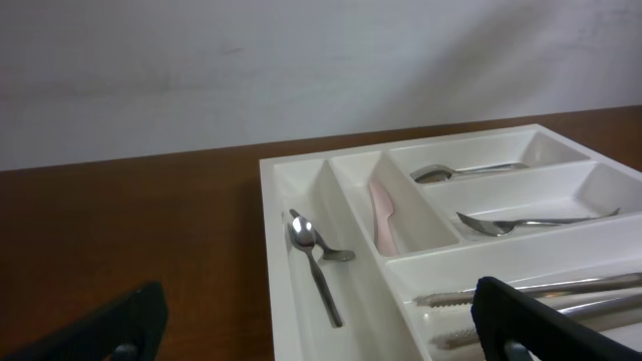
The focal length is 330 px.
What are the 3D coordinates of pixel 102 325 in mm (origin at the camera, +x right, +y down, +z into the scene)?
(-47, 31, 69)

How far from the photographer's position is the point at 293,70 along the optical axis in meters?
0.569

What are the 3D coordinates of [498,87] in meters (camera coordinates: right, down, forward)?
(0.350, -0.185, 0.643)

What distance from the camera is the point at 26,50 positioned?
49.1 cm

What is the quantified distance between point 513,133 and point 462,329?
0.333m

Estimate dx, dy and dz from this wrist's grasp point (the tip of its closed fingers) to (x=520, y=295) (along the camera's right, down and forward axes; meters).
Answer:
(0.049, -0.006, -0.017)

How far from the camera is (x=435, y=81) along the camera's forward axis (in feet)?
2.028

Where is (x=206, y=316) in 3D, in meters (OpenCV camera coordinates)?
(-0.104, 0.122, 0.291)

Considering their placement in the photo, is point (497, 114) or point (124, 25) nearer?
point (124, 25)

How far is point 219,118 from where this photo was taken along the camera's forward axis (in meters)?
0.588

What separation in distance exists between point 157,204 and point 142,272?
0.443 ft

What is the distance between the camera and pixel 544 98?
2.195ft

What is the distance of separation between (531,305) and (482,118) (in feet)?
2.232

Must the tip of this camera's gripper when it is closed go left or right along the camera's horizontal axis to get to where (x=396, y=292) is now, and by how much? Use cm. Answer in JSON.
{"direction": "right", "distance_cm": 5.7}

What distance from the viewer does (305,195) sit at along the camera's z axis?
1.482 ft

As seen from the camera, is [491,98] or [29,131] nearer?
[29,131]

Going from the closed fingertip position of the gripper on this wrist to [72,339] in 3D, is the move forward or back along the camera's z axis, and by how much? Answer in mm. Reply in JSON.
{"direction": "back", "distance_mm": 34}

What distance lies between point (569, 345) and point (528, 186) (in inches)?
15.63

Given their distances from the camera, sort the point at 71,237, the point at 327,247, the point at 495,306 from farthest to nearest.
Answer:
the point at 71,237
the point at 327,247
the point at 495,306

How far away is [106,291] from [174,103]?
346 millimetres

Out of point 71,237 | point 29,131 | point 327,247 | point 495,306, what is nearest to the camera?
point 495,306

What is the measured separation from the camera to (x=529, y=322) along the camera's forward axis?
0.071 meters

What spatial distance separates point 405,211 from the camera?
386mm

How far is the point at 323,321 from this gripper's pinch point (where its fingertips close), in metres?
0.208

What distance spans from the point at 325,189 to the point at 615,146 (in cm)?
50.2

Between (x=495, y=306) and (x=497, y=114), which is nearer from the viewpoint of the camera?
(x=495, y=306)

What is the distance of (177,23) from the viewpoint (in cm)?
50.7
